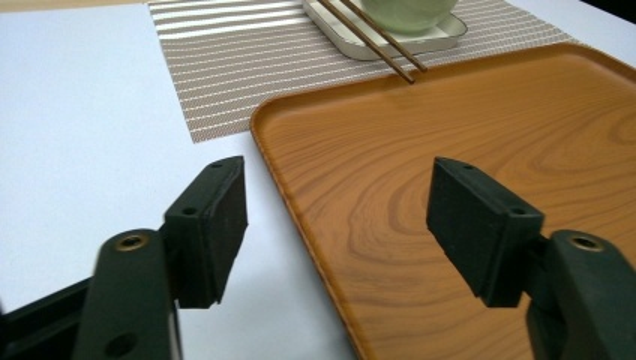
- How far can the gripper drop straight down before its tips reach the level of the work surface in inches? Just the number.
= 2.7
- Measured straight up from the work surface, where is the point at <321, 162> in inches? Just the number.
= 0.0
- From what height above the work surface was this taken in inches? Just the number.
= 6.0
